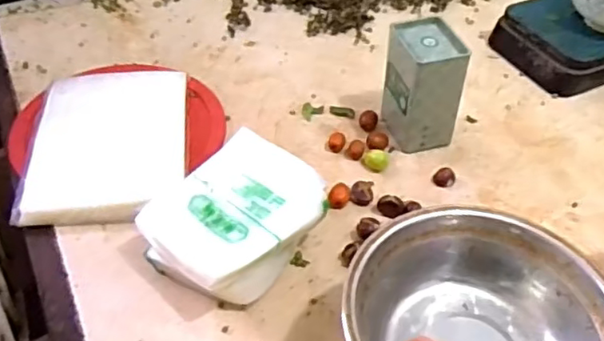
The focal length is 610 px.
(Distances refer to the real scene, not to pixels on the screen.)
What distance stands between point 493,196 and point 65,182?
1.409 ft

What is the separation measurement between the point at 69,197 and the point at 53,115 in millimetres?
119

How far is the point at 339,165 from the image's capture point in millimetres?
658

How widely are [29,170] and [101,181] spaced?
0.242 feet

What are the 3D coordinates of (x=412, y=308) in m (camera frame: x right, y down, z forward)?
(0.085, 0.106, 0.468)

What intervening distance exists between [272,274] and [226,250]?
0.049m

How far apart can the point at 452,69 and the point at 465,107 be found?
0.448 feet

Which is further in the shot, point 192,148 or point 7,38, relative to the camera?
point 7,38

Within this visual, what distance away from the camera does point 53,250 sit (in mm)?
585

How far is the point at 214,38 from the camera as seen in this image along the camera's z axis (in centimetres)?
82.9

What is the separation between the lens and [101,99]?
663 millimetres

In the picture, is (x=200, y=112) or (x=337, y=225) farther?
(x=200, y=112)

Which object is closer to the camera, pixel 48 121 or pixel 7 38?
pixel 48 121

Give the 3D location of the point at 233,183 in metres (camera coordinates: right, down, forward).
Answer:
(-0.061, 0.012, 0.548)

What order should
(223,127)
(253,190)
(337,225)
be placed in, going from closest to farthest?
(253,190) < (337,225) < (223,127)

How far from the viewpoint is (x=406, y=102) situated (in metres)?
0.642

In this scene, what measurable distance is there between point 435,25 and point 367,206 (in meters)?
0.210

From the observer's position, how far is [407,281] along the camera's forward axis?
1.527ft

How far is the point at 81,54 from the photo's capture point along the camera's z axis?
2.607 ft

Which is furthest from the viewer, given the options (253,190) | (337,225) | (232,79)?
(232,79)

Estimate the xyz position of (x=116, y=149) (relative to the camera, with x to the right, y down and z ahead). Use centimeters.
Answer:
(-18.8, -2.1, 62.0)

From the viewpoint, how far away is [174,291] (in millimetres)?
533

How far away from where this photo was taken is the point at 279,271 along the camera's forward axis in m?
0.535
